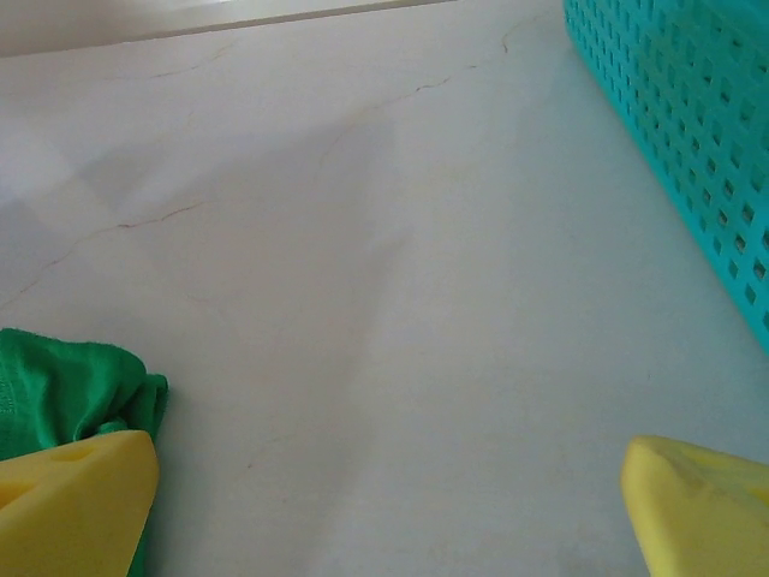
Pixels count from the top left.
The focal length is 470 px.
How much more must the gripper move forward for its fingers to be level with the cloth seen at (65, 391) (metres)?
0.056
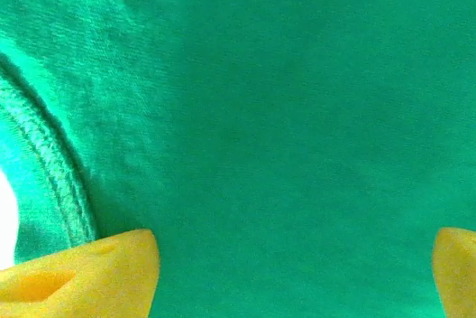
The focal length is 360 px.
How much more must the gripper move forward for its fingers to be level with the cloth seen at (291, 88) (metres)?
0.018
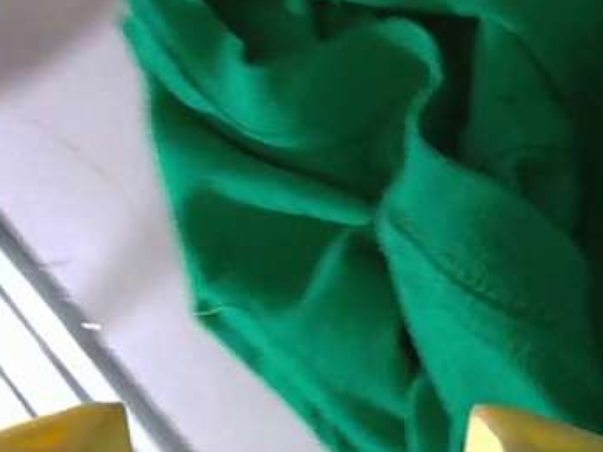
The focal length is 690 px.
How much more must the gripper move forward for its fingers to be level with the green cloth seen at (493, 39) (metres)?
0.084
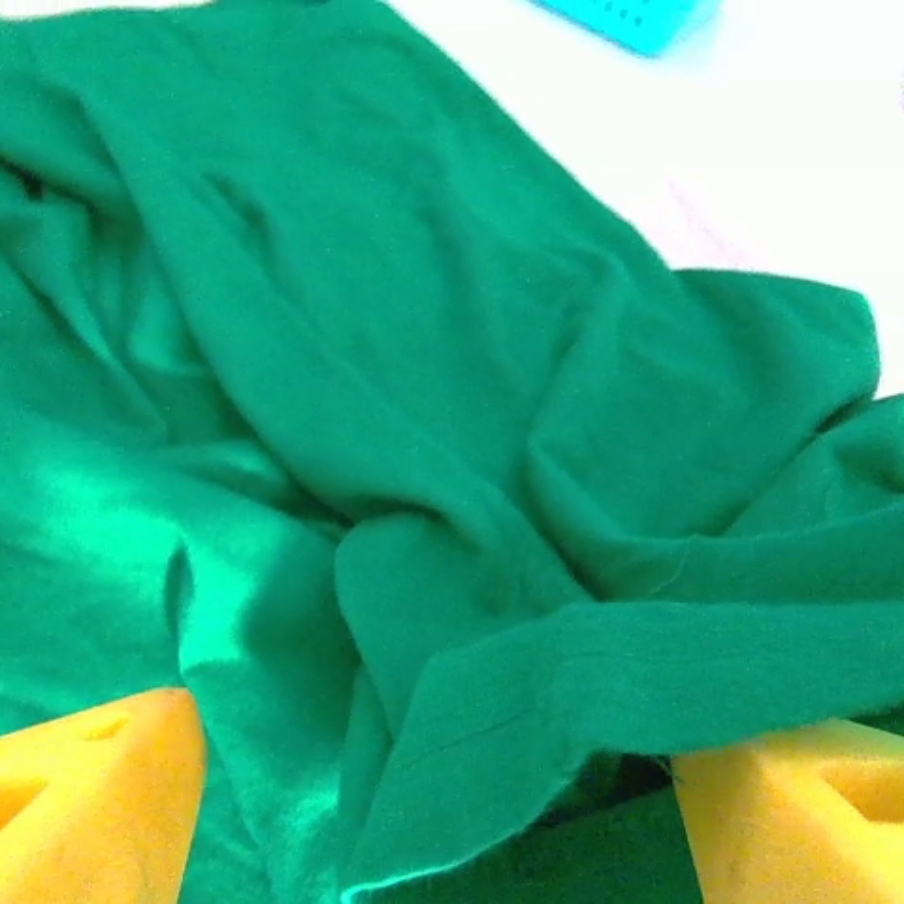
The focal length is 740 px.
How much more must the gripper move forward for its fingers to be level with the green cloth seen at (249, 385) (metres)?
0.117
